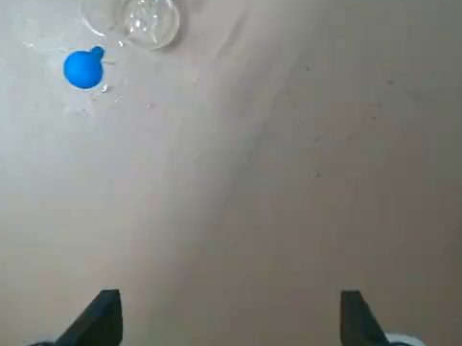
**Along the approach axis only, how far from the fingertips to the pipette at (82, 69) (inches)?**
7.7 in

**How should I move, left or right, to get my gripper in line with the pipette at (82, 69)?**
left

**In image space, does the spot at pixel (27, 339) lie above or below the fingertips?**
below

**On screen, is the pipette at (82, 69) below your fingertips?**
no

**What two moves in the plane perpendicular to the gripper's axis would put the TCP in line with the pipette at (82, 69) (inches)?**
left 5.8 in, up 4.7 in

